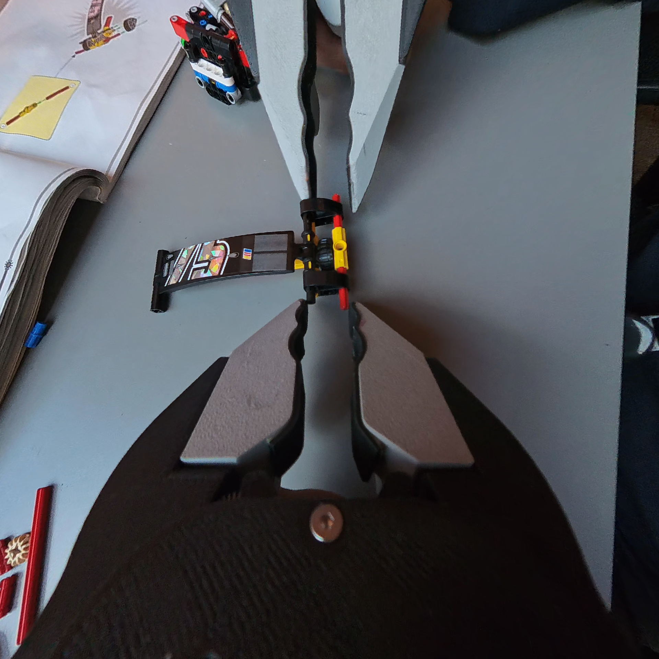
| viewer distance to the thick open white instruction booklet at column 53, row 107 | 21.8 cm. |
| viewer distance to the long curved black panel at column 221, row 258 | 14.9 cm. |
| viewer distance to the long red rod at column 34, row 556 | 13.5 cm. |
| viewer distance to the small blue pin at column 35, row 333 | 16.6 cm. |
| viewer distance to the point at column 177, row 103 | 21.6 cm. |
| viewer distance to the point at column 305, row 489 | 13.8 cm. |
